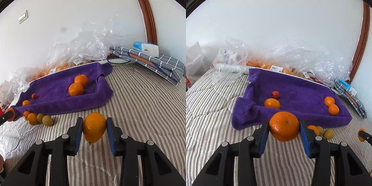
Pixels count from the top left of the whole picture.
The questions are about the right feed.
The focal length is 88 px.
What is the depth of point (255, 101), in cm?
20.4
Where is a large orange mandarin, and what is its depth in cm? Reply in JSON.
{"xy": [284, 126], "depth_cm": 10.2}
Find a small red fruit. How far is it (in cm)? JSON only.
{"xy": [275, 94], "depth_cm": 23.6}
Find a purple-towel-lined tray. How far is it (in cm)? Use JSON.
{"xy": [300, 91], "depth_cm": 32.6}
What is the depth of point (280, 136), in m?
0.10
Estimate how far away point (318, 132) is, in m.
0.17
